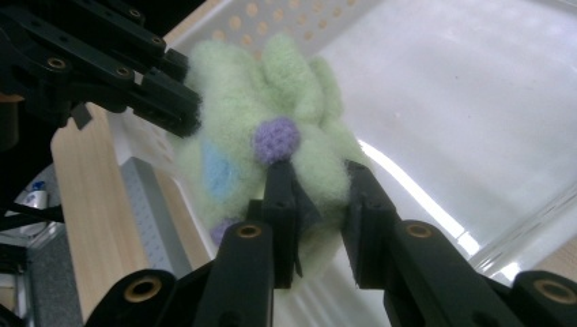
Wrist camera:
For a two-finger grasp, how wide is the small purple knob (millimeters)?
14 millimeters.

